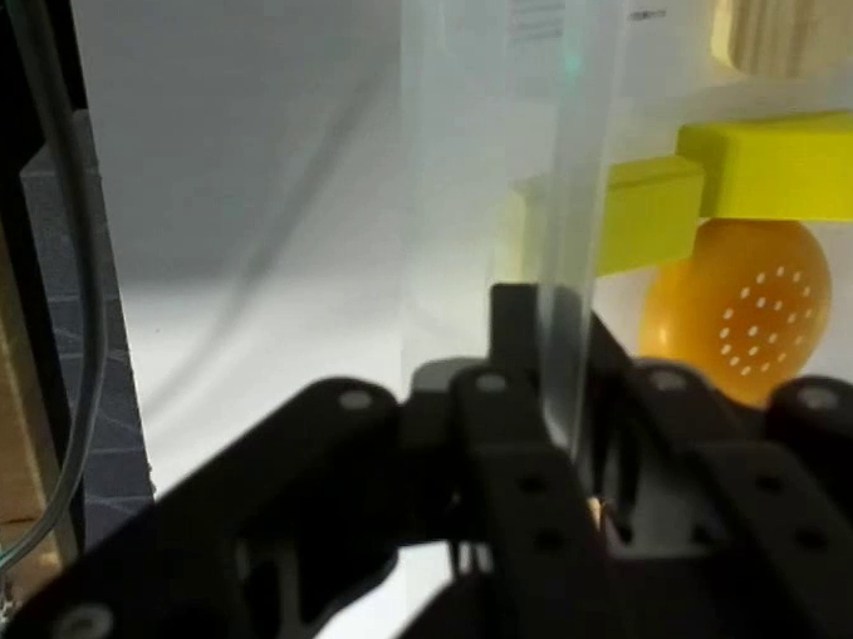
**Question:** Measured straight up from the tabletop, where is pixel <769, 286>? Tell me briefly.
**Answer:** It's 6.8 centimeters up.

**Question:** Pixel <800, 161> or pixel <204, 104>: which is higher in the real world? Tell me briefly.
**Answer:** It's pixel <800, 161>.

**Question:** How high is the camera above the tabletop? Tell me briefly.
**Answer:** The camera is at 28.9 centimeters.

